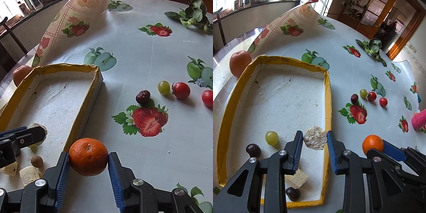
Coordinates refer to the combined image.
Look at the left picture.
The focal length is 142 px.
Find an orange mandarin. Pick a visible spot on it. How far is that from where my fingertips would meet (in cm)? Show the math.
Where the fingertips would meet: at (89, 158), depth ≈ 12.9 cm
Orange mandarin: at (89, 156), depth ≈ 11.3 cm
Ahead = object depth - fingertip depth = 11.3 - 12.9 = -1.6 cm
Right of the fingertips ≈ 0.0 cm
Down from the fingertips ≈ -0.6 cm
Total distance = √(ahead² + right² + down²) = √((-1.6)² + 0.0² + (-0.6)²) = 1.7 cm
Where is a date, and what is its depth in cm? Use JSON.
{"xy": [142, 96], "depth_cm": 22.6}
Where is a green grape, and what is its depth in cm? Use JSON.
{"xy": [163, 87], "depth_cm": 22.2}
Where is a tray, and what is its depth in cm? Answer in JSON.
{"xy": [84, 108], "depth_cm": 23.0}
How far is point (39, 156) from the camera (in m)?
0.229
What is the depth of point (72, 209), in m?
0.177
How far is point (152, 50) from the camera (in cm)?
27.8
